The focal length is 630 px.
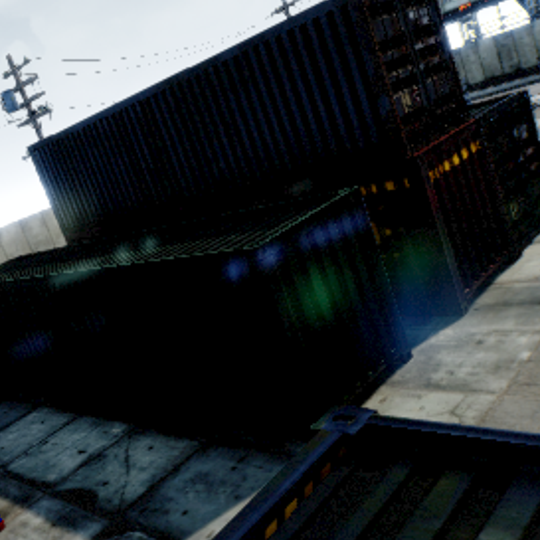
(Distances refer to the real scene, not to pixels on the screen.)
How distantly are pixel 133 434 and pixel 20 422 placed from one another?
391 centimetres

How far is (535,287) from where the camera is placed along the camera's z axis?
477 inches

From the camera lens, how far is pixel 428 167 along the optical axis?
37.4 feet

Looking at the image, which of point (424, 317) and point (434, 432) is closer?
point (434, 432)

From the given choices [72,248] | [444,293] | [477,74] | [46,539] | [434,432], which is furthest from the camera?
[477,74]

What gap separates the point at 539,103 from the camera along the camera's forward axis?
106 feet

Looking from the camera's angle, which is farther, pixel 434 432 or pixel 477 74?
pixel 477 74

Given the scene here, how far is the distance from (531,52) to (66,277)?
42395 millimetres

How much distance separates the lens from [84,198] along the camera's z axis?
1806 centimetres

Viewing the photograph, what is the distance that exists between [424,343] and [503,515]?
8.77 m

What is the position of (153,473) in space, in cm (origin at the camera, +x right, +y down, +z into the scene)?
(-187, 317, 981)

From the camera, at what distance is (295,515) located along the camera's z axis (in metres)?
3.07

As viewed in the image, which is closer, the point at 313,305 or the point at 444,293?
the point at 313,305

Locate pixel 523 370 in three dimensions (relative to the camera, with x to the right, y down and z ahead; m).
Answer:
(3.47, 1.40, 9.52)

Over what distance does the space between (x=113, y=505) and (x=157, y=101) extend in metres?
9.18

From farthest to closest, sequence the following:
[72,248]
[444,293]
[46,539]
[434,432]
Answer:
[72,248] > [444,293] > [46,539] > [434,432]

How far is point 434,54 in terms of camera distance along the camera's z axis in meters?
12.4

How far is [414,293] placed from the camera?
1239cm

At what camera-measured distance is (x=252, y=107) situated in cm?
1299

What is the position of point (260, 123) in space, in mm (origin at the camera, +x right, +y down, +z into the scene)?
(-277, -3027, 13015)

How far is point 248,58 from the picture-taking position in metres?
12.5

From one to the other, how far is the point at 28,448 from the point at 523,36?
4401 cm

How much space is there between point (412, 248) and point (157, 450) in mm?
5794
